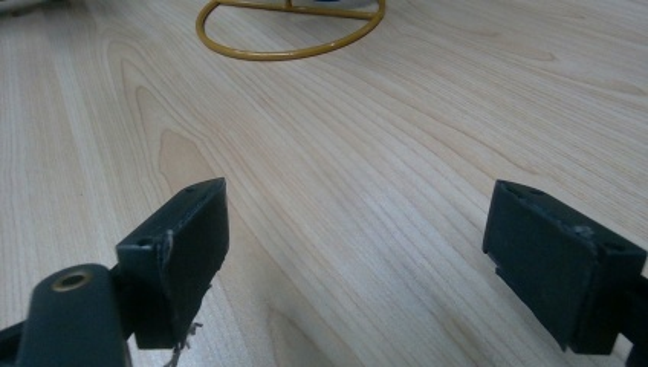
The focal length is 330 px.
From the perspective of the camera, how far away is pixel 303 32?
25.6 cm

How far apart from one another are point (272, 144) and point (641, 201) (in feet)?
0.547

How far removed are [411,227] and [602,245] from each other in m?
0.079

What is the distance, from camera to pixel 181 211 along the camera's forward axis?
0.075 meters

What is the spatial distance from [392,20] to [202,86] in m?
0.153

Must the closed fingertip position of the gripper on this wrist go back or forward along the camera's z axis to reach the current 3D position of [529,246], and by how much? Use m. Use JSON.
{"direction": "back", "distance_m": 0.034}

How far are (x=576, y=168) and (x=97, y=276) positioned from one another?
18.4cm

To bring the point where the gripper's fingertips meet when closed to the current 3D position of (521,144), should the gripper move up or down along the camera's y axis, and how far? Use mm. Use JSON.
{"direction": "up", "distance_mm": 26}

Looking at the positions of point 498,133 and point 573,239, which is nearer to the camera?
point 573,239

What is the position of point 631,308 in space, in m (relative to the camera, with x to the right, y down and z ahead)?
(0.057, 0.023, 0.061)

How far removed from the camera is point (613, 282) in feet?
0.201

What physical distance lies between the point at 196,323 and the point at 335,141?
105mm

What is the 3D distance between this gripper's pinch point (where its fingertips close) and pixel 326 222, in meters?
0.033

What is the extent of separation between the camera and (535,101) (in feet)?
0.603

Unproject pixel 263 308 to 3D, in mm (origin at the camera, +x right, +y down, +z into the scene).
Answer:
(-22, 45, 121)

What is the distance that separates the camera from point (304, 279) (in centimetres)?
12.7

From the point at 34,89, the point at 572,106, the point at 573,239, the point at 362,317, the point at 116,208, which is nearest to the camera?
the point at 573,239

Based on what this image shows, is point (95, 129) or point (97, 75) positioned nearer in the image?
point (95, 129)

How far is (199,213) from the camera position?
0.077m

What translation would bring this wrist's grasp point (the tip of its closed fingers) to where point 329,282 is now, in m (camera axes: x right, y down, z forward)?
(-0.007, 0.031, 0.013)

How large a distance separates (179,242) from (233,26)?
25.3 cm

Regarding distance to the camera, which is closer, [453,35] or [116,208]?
[116,208]

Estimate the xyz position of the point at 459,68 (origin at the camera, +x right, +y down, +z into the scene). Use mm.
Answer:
(86, -73, 211)

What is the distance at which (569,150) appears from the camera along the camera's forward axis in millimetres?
159

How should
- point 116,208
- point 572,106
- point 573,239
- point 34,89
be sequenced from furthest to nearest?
point 34,89
point 572,106
point 116,208
point 573,239

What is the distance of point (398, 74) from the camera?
0.691ft

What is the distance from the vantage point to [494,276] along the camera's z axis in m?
0.122
